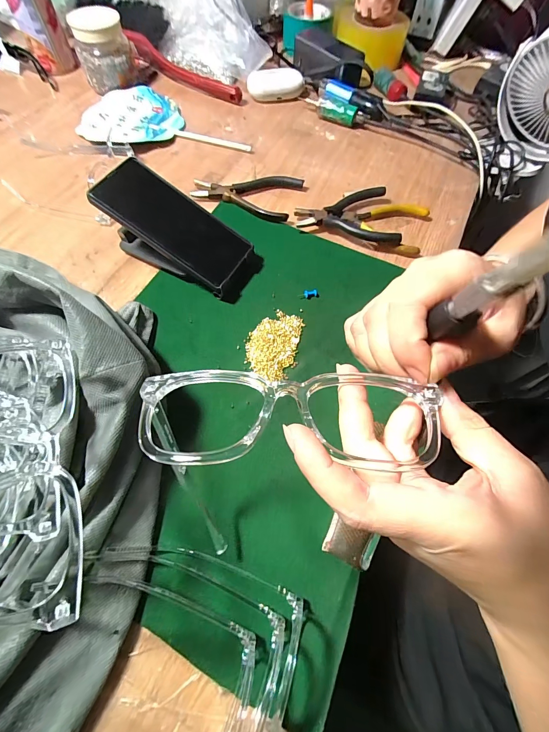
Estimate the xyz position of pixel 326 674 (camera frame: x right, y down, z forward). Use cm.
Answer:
(3.6, 21.5, 22.2)

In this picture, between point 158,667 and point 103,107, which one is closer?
point 158,667

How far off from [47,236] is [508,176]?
2.103 ft

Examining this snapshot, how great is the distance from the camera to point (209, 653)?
0.228 metres

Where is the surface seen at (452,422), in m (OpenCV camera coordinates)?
(0.084, 0.027, 0.151)

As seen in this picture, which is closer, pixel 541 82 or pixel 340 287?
pixel 340 287

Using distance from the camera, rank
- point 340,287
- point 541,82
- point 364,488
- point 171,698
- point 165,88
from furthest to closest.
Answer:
point 165,88
point 541,82
point 340,287
point 171,698
point 364,488

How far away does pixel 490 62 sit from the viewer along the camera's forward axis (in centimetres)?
60.6

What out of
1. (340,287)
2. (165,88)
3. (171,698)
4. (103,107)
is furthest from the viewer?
(165,88)

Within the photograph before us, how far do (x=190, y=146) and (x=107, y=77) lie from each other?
0.200 metres

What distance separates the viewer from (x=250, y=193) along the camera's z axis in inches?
16.99

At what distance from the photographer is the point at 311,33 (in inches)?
20.91

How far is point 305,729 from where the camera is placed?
0.682 ft

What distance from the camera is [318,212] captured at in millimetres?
396

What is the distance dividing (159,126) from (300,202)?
0.863 ft

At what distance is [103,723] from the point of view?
0.214 metres

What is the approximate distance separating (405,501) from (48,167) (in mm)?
596

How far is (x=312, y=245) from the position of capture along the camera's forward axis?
1.302 feet

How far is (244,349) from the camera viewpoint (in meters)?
0.332

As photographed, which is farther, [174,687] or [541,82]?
[541,82]

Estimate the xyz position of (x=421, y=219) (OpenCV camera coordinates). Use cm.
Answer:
(19.4, -19.3, 42.0)

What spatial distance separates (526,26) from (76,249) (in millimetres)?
922

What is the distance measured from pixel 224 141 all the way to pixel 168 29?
294 mm
